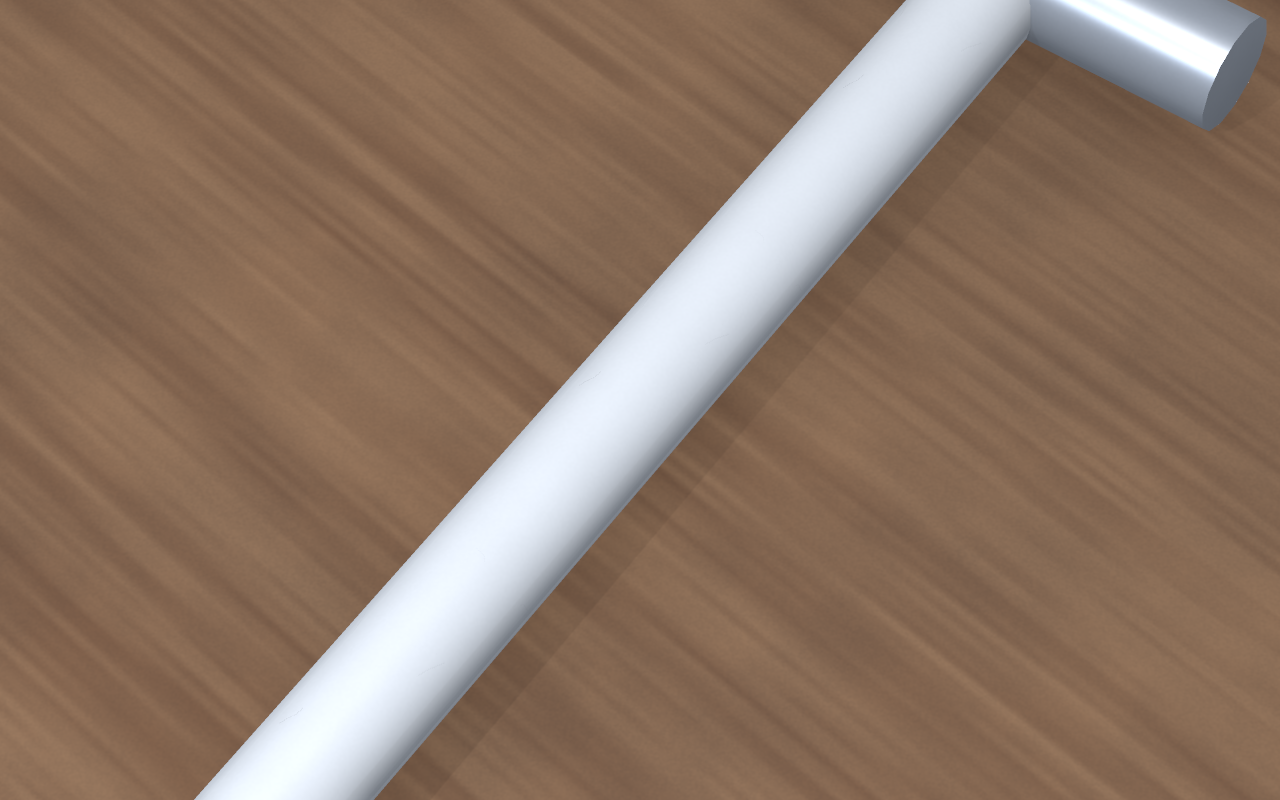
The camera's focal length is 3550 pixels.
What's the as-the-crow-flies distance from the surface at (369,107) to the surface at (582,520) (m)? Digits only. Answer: 0.131
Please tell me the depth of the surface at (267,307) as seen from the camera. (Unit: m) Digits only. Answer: 0.738
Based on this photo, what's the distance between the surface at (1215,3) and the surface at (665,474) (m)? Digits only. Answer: 0.157
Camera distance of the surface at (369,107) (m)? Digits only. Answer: 0.770
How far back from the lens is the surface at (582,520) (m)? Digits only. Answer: 0.683
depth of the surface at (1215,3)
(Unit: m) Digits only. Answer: 0.750
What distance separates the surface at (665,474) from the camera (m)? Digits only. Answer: 0.712
